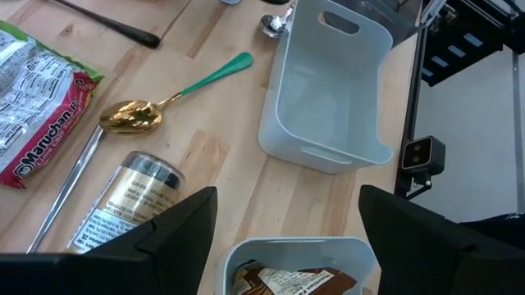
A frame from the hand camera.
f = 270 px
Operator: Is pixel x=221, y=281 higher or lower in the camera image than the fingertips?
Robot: Lower.
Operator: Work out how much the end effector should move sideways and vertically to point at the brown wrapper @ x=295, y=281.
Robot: 13 mm to the right / 107 mm down.
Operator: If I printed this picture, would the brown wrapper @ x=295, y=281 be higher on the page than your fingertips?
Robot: No.
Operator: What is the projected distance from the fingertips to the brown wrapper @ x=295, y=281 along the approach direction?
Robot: 58 mm.
